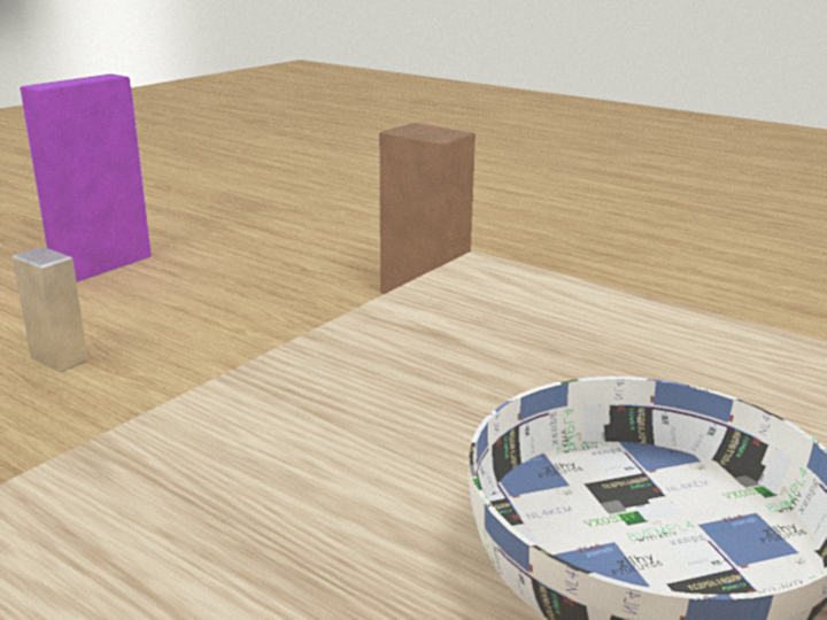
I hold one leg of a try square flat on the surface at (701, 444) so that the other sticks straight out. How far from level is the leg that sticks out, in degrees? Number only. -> 19
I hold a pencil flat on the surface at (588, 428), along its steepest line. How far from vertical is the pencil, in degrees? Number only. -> 17
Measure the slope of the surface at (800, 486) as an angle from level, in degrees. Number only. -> 76
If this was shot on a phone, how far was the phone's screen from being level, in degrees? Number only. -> 66
